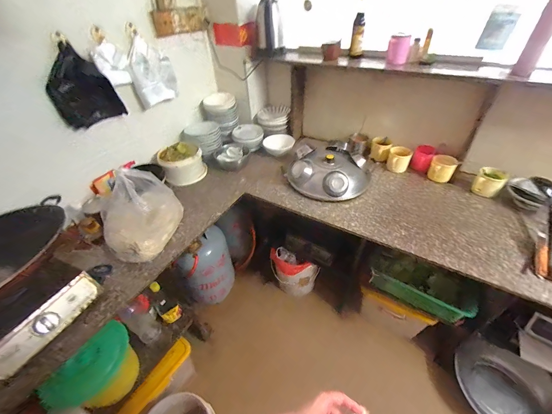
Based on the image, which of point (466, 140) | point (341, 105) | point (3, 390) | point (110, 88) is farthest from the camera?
point (341, 105)

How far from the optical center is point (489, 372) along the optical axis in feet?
3.777

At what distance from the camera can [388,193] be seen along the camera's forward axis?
111.0 centimetres

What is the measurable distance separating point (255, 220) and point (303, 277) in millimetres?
444

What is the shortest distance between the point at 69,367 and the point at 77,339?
0.249ft

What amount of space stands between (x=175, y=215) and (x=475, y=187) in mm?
1210

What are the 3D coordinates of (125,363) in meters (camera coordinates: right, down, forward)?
(-0.545, 0.567, 0.914)

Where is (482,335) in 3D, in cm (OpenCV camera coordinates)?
(89.3, 55.6, 108.9)

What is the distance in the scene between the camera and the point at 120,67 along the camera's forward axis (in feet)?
3.399

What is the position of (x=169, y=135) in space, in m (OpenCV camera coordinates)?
(-0.592, -0.397, 1.402)

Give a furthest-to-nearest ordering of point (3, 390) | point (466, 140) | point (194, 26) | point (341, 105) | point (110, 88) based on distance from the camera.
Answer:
point (341, 105), point (194, 26), point (466, 140), point (110, 88), point (3, 390)

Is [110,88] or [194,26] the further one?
[194,26]

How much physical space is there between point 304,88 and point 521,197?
107.3 cm

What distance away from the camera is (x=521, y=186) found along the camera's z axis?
1007mm

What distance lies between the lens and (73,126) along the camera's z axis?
99.7cm

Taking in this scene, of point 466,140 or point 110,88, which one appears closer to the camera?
point 110,88

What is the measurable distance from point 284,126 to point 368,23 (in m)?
0.607

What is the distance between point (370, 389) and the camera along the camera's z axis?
1374 millimetres

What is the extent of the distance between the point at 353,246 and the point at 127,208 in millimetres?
1117

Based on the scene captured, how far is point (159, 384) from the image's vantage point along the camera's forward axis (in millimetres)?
1027

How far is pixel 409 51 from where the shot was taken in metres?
1.025

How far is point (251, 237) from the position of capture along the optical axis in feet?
5.246
